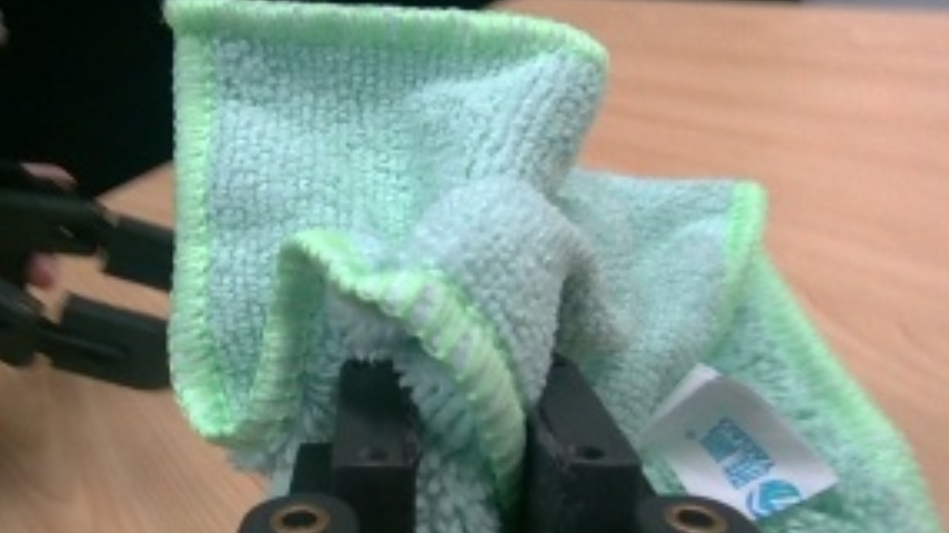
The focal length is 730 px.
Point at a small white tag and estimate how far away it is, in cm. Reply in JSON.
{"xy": [744, 464], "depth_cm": 11.5}
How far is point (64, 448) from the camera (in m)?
0.284
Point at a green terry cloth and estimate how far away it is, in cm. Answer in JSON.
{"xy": [551, 244], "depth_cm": 8.6}
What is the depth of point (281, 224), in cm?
9.8
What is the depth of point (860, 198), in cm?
28.4
